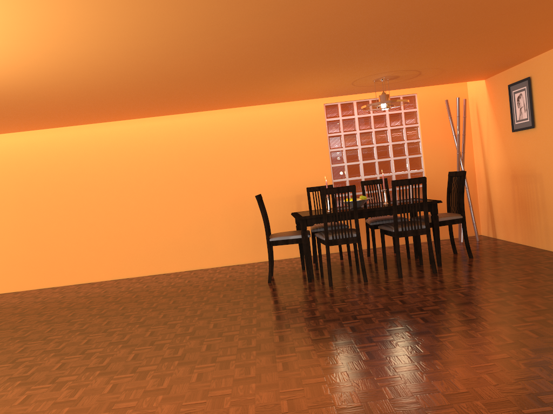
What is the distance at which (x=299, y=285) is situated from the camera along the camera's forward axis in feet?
13.4

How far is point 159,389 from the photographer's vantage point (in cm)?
224

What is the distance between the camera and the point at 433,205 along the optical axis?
4127 millimetres

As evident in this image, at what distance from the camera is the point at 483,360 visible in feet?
7.00

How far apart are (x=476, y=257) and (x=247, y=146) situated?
267cm

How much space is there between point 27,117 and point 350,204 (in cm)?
297

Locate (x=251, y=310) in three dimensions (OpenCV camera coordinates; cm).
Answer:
(-18, 75, 345)

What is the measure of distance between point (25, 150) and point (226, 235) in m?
2.43

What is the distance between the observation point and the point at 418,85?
4.97 meters

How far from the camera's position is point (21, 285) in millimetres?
5430

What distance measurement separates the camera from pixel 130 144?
5396 millimetres

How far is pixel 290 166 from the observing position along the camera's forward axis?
18.0ft

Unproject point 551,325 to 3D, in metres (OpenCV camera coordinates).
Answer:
(1.41, 0.61, 2.46)

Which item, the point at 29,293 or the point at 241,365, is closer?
the point at 241,365

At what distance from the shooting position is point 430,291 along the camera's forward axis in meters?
3.38

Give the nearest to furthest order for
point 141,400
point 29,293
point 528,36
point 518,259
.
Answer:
point 141,400, point 528,36, point 518,259, point 29,293

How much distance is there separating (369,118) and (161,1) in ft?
12.5

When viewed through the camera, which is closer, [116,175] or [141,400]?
[141,400]

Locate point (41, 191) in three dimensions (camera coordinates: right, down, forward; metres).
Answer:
(-2.64, -0.17, 5.38)

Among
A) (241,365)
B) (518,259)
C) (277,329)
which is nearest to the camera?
(241,365)

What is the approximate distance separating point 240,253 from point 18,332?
2483 millimetres

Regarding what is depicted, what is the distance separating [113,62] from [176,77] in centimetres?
60

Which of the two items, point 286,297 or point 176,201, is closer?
point 286,297
